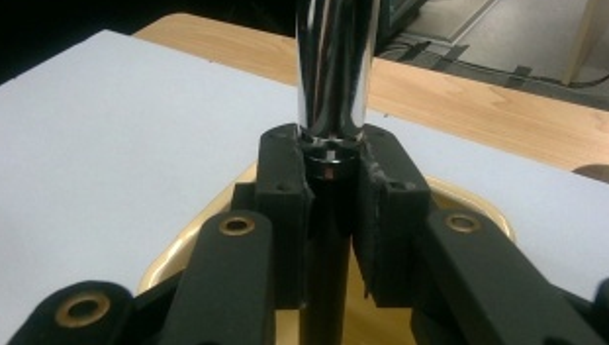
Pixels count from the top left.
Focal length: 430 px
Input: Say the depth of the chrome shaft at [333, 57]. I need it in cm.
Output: I'd say 9.0 cm.
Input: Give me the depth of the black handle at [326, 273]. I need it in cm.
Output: I'd say 10.7 cm.
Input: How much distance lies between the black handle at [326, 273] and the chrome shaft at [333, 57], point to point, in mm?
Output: My estimate is 52 mm.
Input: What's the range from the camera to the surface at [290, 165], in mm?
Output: I'd estimate 92 mm.
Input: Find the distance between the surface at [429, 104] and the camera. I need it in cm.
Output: Somewhere near 36.8 cm.
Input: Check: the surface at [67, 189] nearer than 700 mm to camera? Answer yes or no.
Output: yes
